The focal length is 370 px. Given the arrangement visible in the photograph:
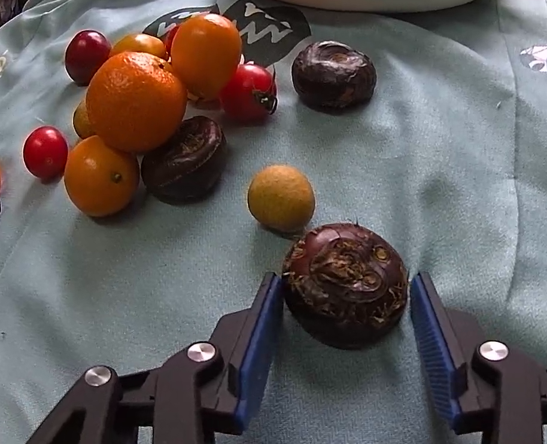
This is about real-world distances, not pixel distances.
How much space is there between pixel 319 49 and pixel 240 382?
16.5 centimetres

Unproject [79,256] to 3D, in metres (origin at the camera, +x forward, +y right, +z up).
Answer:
(0.158, -0.094, -0.018)

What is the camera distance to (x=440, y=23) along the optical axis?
0.699 ft

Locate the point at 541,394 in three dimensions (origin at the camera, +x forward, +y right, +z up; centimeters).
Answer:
(5.8, 5.5, -4.0)

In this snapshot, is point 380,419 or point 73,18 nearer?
point 380,419

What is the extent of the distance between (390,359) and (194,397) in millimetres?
70

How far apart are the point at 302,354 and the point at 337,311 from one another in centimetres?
2.5

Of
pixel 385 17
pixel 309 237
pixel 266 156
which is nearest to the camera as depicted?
pixel 309 237

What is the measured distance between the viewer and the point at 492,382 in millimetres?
66

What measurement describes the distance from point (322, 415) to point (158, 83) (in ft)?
0.444

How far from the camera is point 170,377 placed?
7.6cm

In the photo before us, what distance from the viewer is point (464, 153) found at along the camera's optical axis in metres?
0.149

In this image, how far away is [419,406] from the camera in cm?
10.1

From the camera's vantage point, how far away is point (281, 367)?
120 mm

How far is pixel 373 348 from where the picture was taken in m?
0.117

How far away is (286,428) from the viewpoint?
0.353 feet

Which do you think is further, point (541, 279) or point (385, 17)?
point (385, 17)

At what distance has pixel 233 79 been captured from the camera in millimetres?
173

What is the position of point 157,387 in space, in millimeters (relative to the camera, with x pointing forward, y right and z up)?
(73, -27, -37)

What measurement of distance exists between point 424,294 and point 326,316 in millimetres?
30

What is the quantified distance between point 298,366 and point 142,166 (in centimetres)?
10.9

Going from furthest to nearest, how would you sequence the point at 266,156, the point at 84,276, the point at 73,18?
the point at 73,18
the point at 266,156
the point at 84,276

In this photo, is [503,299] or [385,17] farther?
[385,17]
